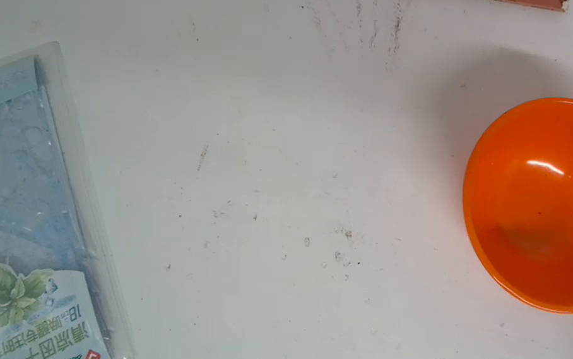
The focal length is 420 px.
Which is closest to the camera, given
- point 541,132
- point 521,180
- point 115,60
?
point 541,132

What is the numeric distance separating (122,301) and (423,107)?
0.226 metres

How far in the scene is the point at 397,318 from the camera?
0.268 m

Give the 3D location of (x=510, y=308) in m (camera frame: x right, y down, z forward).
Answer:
(0.145, 0.079, 0.254)

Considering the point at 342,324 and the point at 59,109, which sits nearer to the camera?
the point at 342,324

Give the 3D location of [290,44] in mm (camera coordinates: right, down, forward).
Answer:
(5, -88, 304)

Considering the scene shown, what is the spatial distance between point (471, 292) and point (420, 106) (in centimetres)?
12.2

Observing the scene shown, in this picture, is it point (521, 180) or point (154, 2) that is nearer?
point (521, 180)

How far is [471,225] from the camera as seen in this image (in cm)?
21.2

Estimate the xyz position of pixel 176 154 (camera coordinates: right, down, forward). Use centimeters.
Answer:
(-6.8, -1.6, 30.9)

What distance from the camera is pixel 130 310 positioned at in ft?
0.991

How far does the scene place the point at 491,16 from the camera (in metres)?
0.278

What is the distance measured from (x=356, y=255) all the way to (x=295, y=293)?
45 millimetres

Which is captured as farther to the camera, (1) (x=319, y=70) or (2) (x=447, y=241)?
(1) (x=319, y=70)

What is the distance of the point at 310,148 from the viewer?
29.2 centimetres

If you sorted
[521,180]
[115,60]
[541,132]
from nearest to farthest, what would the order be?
[541,132]
[521,180]
[115,60]

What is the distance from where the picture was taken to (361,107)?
28.9 cm

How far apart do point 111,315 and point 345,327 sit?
0.145 m

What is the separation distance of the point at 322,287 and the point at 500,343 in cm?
12.0

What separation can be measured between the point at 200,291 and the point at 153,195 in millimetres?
66

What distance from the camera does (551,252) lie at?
0.240 meters

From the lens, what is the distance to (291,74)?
0.301 metres

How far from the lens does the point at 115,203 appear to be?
0.313 m
